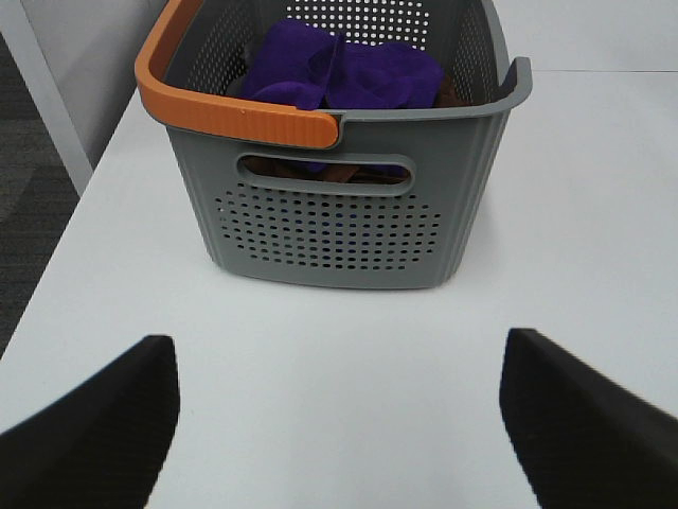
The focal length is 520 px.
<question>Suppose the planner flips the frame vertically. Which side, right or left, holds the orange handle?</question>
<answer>Left.</answer>
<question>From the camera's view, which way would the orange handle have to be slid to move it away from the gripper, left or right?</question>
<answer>Left.</answer>
